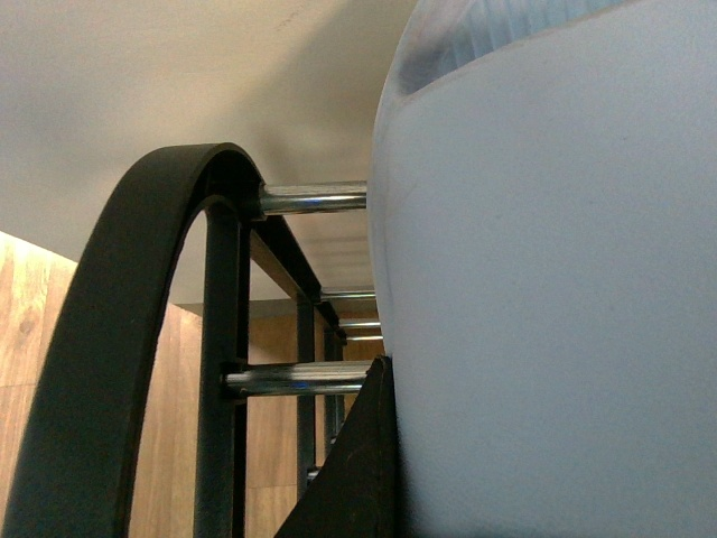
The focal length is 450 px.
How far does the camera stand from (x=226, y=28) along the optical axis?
13.8 centimetres

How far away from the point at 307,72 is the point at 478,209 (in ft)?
0.369

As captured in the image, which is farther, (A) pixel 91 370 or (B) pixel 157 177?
(B) pixel 157 177

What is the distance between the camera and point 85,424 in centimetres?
6.8

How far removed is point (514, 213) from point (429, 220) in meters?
0.014

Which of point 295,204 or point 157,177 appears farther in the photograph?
point 295,204

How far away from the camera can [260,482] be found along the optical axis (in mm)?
596

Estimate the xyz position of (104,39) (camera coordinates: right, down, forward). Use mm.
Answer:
(-80, -74, 140)

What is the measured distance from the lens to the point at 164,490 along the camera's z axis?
597mm

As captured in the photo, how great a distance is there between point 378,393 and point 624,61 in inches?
2.51

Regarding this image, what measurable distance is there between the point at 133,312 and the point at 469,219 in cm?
5.8

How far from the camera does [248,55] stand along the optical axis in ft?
0.485

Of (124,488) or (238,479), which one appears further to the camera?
(238,479)

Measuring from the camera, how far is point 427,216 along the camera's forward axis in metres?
0.074

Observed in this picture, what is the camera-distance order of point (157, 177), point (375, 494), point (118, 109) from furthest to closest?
point (118, 109) → point (157, 177) → point (375, 494)

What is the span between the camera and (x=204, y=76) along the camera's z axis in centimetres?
15.7

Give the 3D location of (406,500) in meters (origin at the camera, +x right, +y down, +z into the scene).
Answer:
(0.008, 0.036, 0.071)

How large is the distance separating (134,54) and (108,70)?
14mm

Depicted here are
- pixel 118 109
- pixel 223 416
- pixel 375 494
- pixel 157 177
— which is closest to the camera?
pixel 375 494

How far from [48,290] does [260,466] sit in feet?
1.354

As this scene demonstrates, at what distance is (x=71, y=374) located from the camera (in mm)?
71

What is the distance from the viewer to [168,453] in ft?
1.999

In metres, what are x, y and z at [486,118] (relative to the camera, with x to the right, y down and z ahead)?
(0.021, -0.025, 0.072)
